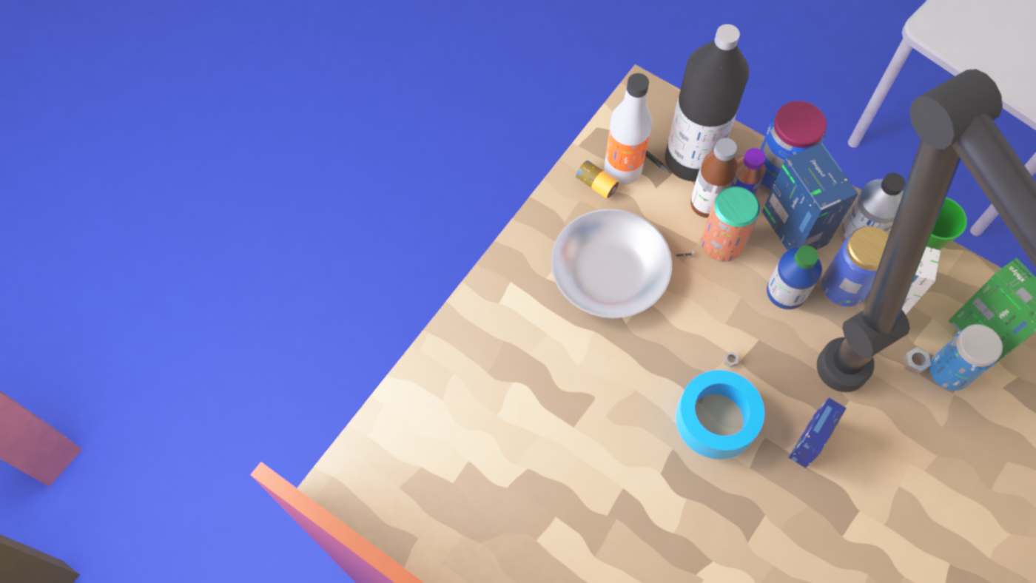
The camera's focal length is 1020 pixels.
Need to know how much deeper the spot at pixel x=1006, y=104 is than the spot at pixel x=652, y=263. around 66 centimetres
Tell me how far it is between the box at x=1003, y=306 and the jar at x=966, y=357. around 9 centimetres
Give an estimate of the distance between the spot at pixel x=652, y=263 and the spot at pixel x=1006, y=104. around 114 centimetres
Estimate depth: the jar at x=966, y=357. around 138 centimetres
Estimate the distance from the camera to the spot at pixel x=0, y=285. around 253 centimetres
Please determine how far apart the spot at pixel x=994, y=314 and the spot at pixel x=0, y=285 are. around 224 centimetres
The box at x=1003, y=306 is how far from the camera? around 139 centimetres
Please report how much more distance separates the camera from the spot at pixel x=156, y=40 than from the spot at pixel x=994, y=314. around 142 centimetres
